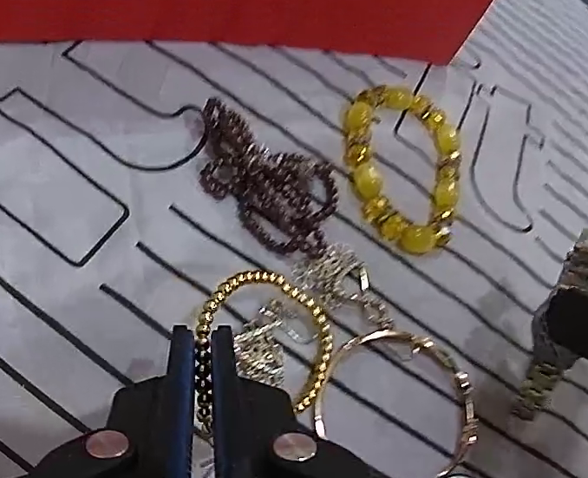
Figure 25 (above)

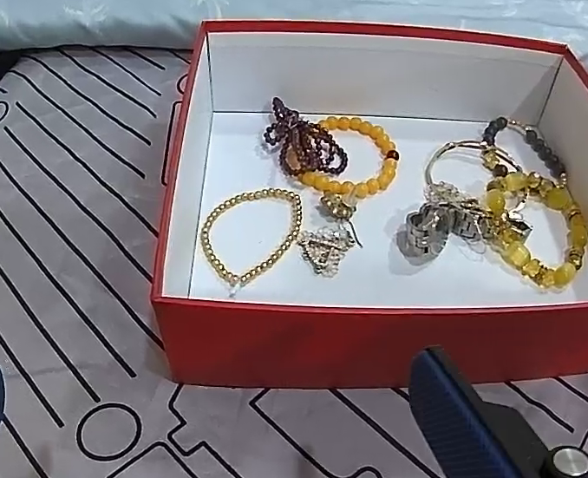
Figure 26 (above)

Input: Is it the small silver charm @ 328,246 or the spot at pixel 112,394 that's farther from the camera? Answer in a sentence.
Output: Of the small silver charm @ 328,246 and the spot at pixel 112,394, the camera is farther from the small silver charm @ 328,246.
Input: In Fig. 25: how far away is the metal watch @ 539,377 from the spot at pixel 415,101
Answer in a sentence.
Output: Taking depth into account, the spot at pixel 415,101 and the metal watch @ 539,377 are 13.4 centimeters apart.
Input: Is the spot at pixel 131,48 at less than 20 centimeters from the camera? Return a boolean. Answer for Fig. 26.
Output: false
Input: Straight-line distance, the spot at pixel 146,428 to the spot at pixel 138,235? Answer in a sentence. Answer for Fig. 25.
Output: Going straight from the spot at pixel 146,428 to the spot at pixel 138,235 covers 9.0 centimeters.
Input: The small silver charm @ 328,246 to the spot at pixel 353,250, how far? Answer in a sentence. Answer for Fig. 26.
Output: The actual distance between the small silver charm @ 328,246 and the spot at pixel 353,250 is close to 1.3 centimeters.
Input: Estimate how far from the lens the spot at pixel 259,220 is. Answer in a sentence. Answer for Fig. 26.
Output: The camera's distance to the spot at pixel 259,220 comes out to 27.2 centimeters.
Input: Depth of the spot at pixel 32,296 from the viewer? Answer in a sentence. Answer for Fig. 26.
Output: The distance from the camera to the spot at pixel 32,296 is 23.1 centimeters.
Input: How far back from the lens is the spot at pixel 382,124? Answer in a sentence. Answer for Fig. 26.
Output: Along the camera's viewing axis, the spot at pixel 382,124 is 32.6 centimeters out.
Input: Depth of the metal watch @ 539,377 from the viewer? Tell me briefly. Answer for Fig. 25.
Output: The depth of the metal watch @ 539,377 is 17.7 centimeters.
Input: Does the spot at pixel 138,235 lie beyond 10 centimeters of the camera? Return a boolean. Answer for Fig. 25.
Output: true
